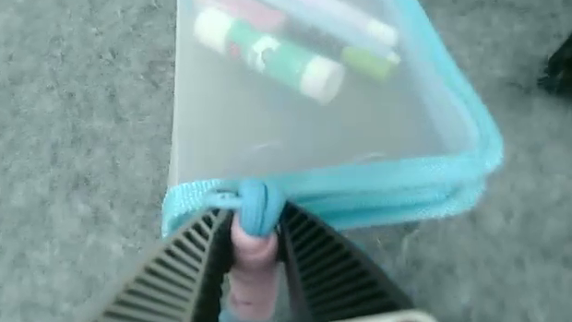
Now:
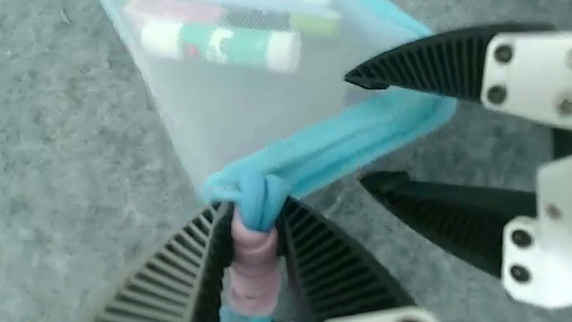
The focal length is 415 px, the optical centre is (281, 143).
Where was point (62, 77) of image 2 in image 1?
[143, 59]
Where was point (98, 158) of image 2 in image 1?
[167, 144]
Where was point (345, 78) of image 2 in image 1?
moved
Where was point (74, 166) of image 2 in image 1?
[142, 149]
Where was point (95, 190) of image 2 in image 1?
[160, 177]
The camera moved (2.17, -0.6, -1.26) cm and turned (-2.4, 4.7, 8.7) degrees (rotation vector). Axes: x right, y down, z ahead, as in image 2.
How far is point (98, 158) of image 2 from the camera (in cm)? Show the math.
In image 1: (167, 144)
Lens distortion: small
Corrected for the turn = (167, 144) rotated by (2.4, -4.7, -8.7) degrees = (130, 147)
Disparity in x = 130 - 98 = 32 px
Pixels from centre = 130 - 281 = -151 px
Depth = (focal length * move right - pixels from centre * move ahead) / disparity = (415 * 2.17 - (-151) * (-1.26)) / 32 = (900.55 - 190.26) / 32 = 710.29 / 32 = 22.2 cm
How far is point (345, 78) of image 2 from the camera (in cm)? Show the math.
In image 1: it moved, so can't triangulate
Depth by eye ≈ 20.5 cm
